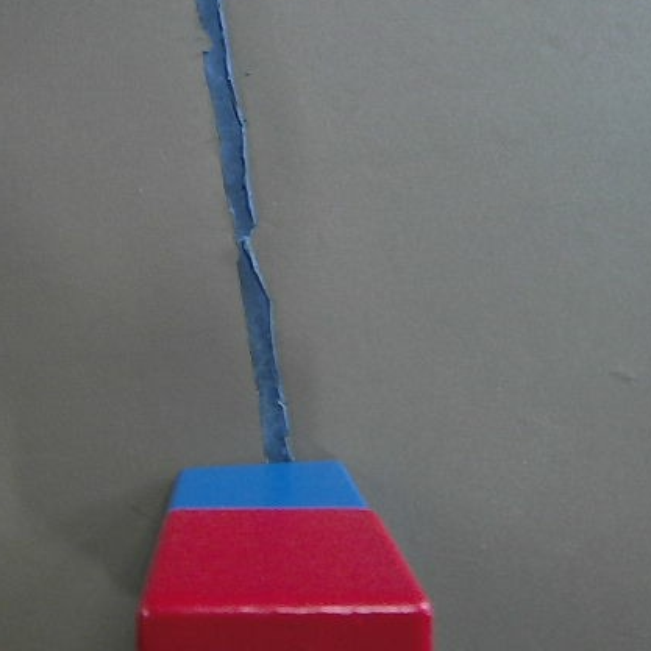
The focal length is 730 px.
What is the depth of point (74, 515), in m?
0.220
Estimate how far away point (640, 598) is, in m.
0.223
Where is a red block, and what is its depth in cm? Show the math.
Location: (273, 579)
Edge pixels: (149, 579), (416, 579)
Size in pixels = 416 - 149 = 267 px
Actual size ~ 4.9 cm
Distance from the camera = focal length * actual size / size in pixels = 730 * 4.9 / 267 = 13.4 cm
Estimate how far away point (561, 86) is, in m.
0.221
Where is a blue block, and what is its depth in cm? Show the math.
Location: (308, 483)
Edge pixels: (175, 486), (354, 484)
Size in pixels = sqrt((354 - 175)**2 + (486 - 484)**2) = 179 px
Actual size ~ 4.9 cm
Distance from the camera = focal length * actual size / size in pixels = 730 * 4.9 / 179 = 20.0 cm
